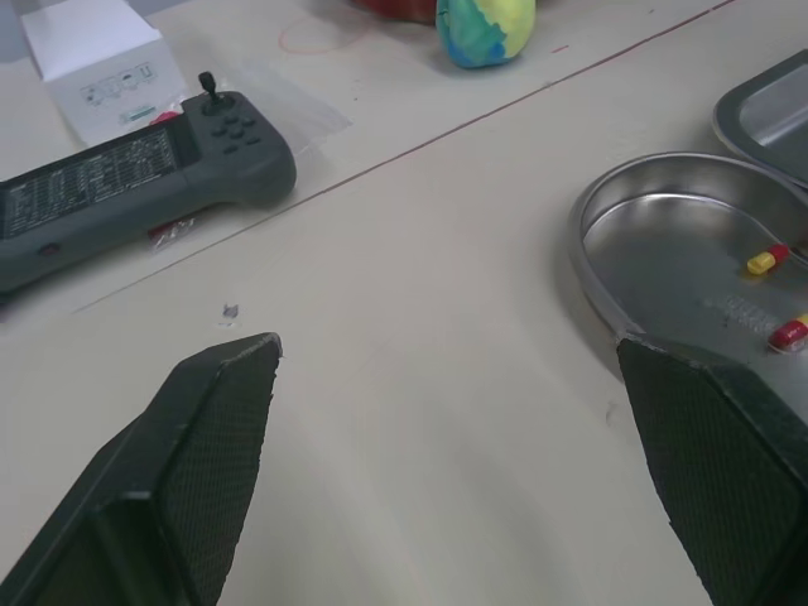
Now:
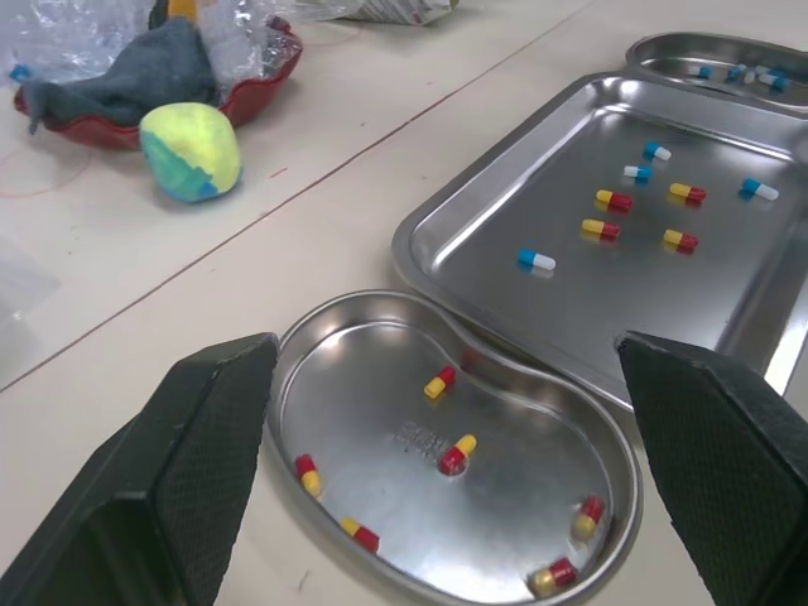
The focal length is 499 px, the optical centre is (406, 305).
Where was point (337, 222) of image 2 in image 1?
[632, 98]
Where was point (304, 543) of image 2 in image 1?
[614, 378]
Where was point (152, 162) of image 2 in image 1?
[452, 15]
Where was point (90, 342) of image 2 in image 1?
[380, 173]
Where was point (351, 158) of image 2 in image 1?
[642, 41]
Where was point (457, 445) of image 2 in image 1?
[798, 319]
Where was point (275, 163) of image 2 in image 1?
[556, 40]
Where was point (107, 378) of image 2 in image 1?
[399, 203]
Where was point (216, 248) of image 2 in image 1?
[498, 109]
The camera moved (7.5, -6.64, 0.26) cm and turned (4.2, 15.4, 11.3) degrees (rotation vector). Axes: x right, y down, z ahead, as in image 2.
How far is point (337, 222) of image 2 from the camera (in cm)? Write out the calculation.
Match in image 1: (632, 98)
Lens distortion: small
Corrected for the turn = (632, 98) rotated by (-4.2, -15.4, -11.3) degrees = (445, 128)
Parallax in x = 445 - 337 = 108 px
Pixels from centre = 445 - 406 = 39 px
Depth = (focal length × move right - pixels from centre × move ahead) / parallax = (499 × 7.5 - 39 × 0.26) / 108 = (3742.5 - 10.14) / 108 = 3732.36 / 108 = 34.6 cm
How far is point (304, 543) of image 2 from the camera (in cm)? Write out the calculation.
Match in image 1: (614, 378)
Lens distortion: small
Corrected for the turn = (614, 378) rotated by (-4.2, -15.4, -11.3) degrees = (484, 382)
Parallax in x = 484 - 304 = 180 px
Pixels from centre = 484 - 406 = 78 px
Depth = (focal length × move right - pixels from centre × move ahead) / parallax = (499 × 7.5 - 78 × 0.26) / 180 = (3742.5 - 20.28) / 180 = 3722.22 / 180 = 20.7 cm
